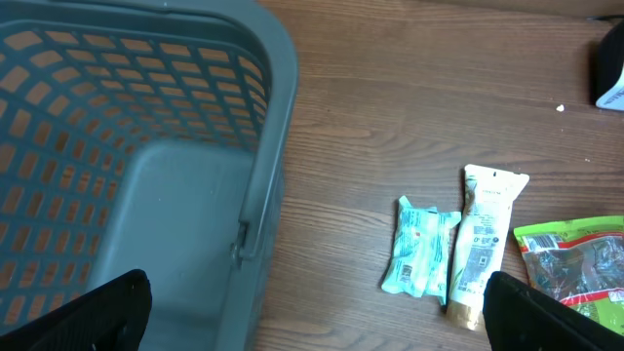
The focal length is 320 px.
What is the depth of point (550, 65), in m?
0.496
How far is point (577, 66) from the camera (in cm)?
49.3
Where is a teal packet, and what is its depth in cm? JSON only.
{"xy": [419, 263], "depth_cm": 40.1}
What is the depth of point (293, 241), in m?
0.448
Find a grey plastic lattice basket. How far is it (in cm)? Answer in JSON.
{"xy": [148, 84], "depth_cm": 32.0}
